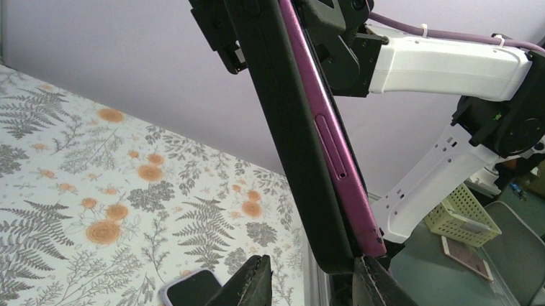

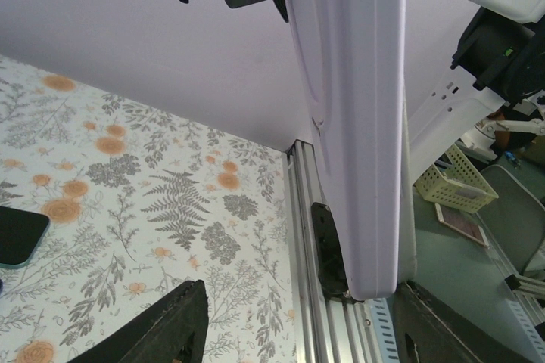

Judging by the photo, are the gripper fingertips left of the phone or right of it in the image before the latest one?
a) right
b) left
a) right
